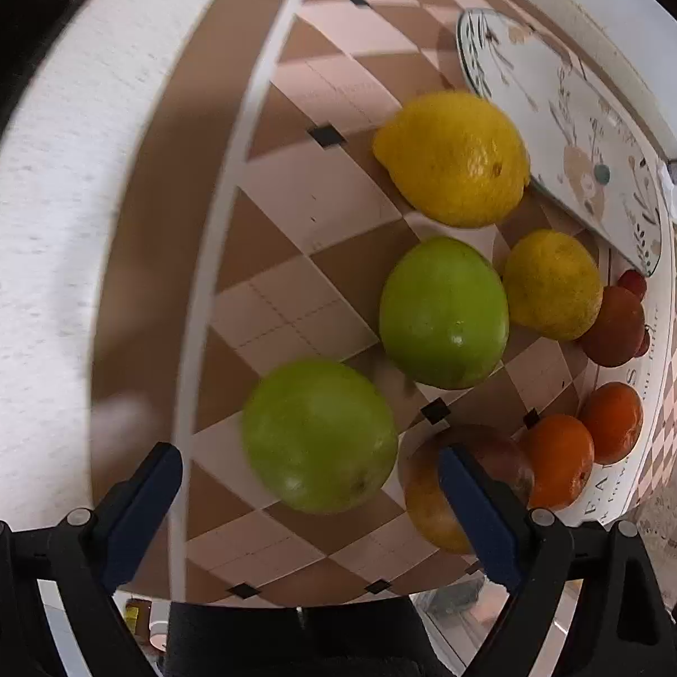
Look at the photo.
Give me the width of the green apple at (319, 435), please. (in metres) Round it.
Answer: 0.06 metres
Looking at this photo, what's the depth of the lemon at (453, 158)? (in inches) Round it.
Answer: 5 inches
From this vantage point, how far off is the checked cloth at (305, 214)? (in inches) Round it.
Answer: 6 inches
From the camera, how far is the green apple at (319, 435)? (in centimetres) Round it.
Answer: 12 centimetres
